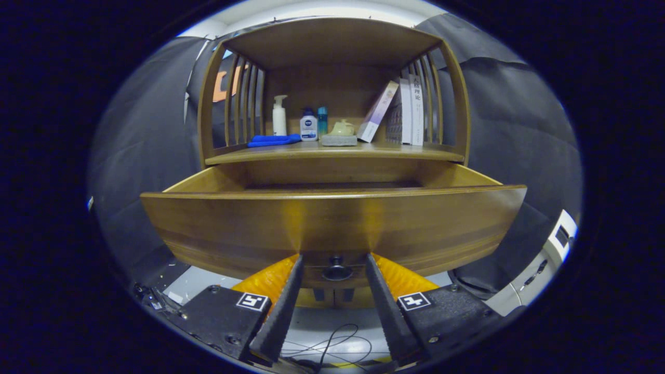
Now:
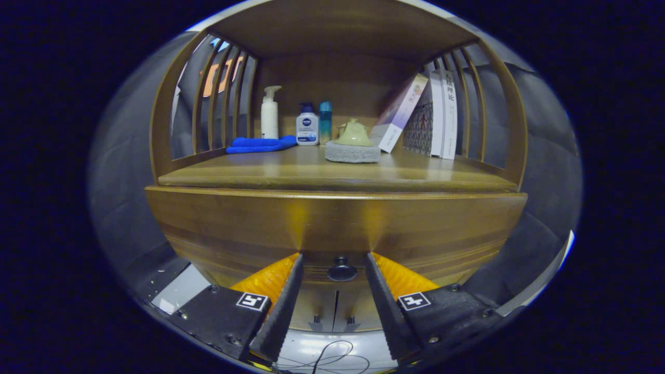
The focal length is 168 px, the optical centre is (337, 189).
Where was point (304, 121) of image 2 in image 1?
[306, 122]
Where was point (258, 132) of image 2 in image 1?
[270, 131]
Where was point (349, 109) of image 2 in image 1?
[341, 112]
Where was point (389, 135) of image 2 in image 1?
[369, 129]
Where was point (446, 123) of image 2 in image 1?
[413, 118]
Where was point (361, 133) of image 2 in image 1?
[344, 128]
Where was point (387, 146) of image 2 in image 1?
[368, 137]
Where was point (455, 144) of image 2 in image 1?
[422, 133]
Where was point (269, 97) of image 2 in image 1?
[278, 104]
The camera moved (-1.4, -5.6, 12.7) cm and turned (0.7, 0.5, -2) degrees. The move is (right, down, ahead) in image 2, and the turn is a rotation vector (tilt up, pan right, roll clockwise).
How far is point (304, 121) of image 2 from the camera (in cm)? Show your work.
In image 1: (306, 122)
Lens distortion: too large to triangulate
Depth ≈ 41.1 cm
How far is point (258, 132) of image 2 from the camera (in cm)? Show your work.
In image 1: (270, 131)
Lens distortion: too large to triangulate
Depth ≈ 44.4 cm
